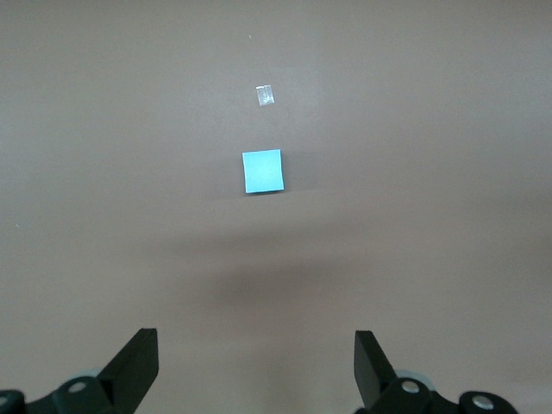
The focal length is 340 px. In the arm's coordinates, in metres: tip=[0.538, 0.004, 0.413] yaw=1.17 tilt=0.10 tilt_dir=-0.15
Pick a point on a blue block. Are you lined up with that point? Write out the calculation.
Blue block: pixel (261, 164)
Spot straight below the gripper: (266, 202)
Gap right in the picture ~ -0.006 m
Gap up in the picture ~ 0.066 m
Picture right, in the arm's axes = (cos(yaw), sin(yaw)) = (cos(1.17), sin(1.17)) = (0.390, 0.921)
Picture up, in the arm's axes = (-sin(yaw), cos(yaw)) = (-0.921, 0.390)
Move = gap right * picture right + gap up * picture up = -0.006 * (0.390, 0.921) + 0.066 * (-0.921, 0.390) = (-0.063, 0.020) m
Target = tip + move = (0.538, 0.004) + (-0.063, 0.020) = (0.475, 0.024) m
Length of the move = sqrt((-0.063)**2 + 0.020**2) = 0.066 m
Lined up (within 0.02 m)? 0.066 >= 0.02, so no
